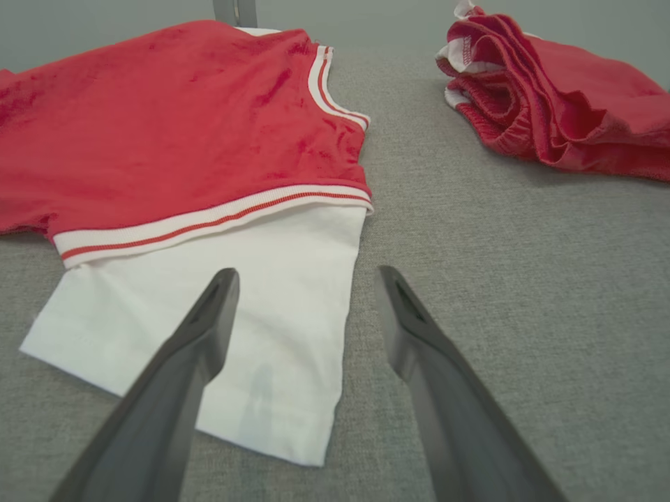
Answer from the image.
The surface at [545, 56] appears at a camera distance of 24.1 cm.
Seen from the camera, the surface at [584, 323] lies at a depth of 16.5 cm.
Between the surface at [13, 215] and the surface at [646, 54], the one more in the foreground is the surface at [13, 215].
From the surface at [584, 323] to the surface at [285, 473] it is 14.3 cm.
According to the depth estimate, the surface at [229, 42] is 28.6 cm from the camera.
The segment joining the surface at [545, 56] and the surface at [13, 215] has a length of 34.1 cm.
